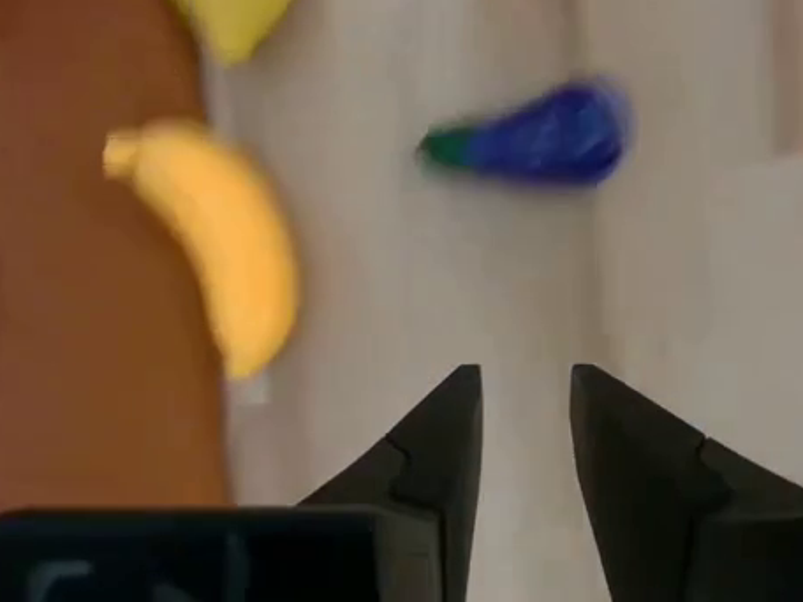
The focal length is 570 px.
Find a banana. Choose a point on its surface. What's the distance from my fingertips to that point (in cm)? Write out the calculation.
Where the fingertips would meet: pixel (536, 386), depth ≈ 10.9 cm
Banana: pixel (192, 178), depth ≈ 20.1 cm
Forward = object depth − fingertip depth = 20.1 − 10.9 = 9.2 cm
Right of the fingertips ≈ -11.3 cm
Down from the fingertips ≈ -5.8 cm
Distance = √(forward² + right² + down²) = √(9.2² + (-11.3)² + (-5.8)²) = 15.7 cm
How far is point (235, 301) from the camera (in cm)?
20.8
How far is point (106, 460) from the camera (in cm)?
23.1
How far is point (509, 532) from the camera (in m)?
0.238
